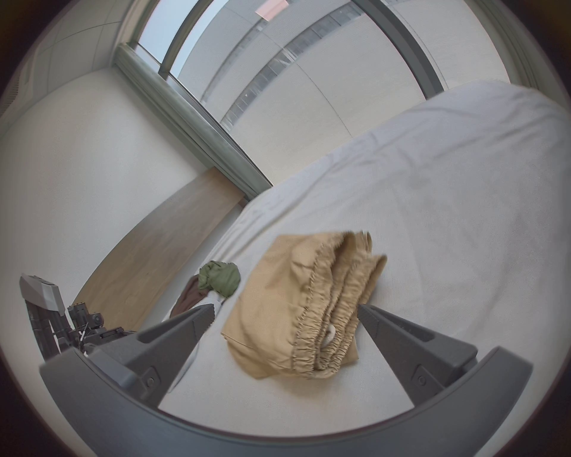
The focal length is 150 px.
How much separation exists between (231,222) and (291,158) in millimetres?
725

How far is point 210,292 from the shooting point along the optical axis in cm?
42.6

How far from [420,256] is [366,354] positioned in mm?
129

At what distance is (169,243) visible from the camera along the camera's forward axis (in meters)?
0.835

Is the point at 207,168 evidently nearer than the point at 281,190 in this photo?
No

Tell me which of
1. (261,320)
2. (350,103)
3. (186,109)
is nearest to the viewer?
(261,320)

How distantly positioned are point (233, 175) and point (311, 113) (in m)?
0.792

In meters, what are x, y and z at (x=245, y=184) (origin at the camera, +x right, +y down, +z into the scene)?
(-0.345, -0.381, 1.288)

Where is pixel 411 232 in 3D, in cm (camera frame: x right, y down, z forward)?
(17.7, 0.5, 17.8)

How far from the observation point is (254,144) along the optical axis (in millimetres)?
1165

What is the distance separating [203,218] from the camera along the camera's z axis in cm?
105.1

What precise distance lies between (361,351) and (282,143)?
1.234m

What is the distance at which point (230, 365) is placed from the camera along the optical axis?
21.3 cm

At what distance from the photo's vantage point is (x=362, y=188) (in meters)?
0.338

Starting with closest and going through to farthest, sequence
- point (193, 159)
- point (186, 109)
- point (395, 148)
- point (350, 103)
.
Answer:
point (395, 148)
point (350, 103)
point (186, 109)
point (193, 159)

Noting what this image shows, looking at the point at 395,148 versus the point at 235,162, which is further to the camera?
the point at 235,162

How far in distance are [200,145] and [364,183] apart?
1.314 metres

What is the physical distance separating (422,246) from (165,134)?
1.765 meters

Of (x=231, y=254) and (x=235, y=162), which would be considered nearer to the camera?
(x=231, y=254)

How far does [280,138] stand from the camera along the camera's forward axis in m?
1.064

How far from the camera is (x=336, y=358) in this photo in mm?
116

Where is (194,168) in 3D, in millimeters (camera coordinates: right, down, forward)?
(-797, -529, 1190)

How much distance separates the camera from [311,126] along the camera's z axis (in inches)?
36.80
